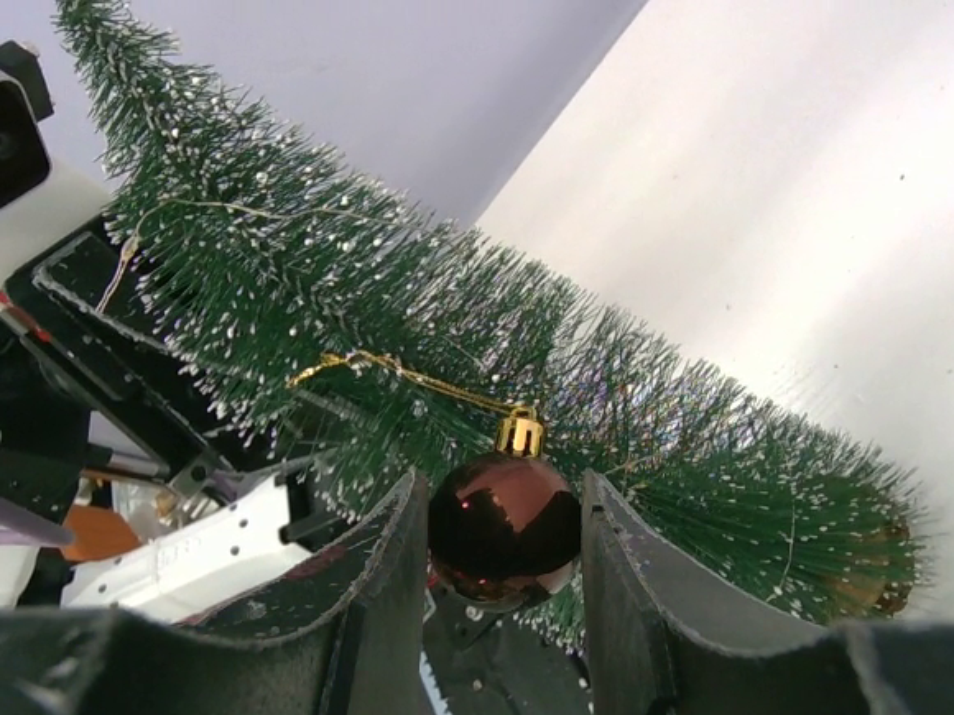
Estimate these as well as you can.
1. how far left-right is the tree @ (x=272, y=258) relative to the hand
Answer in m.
Left by 0.061 m
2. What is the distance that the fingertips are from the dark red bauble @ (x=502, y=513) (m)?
Around 0.013 m
